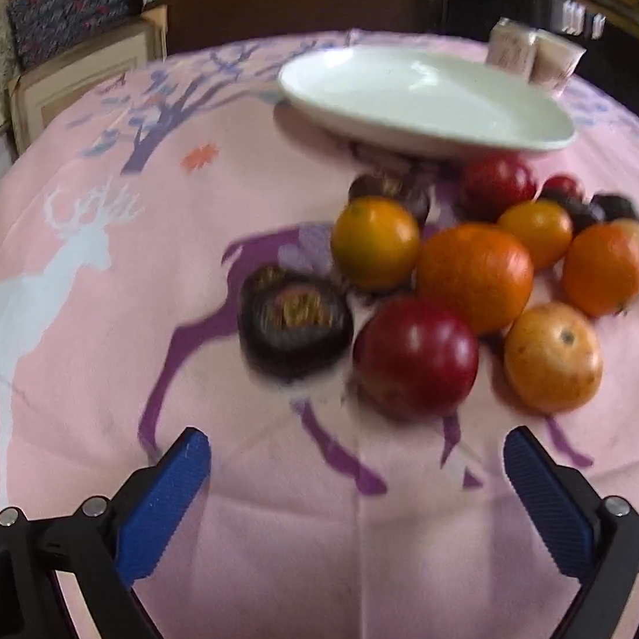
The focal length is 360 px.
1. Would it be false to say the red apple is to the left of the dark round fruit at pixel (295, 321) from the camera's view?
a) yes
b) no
a) yes
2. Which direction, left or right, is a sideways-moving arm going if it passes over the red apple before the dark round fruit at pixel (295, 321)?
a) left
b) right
a) left
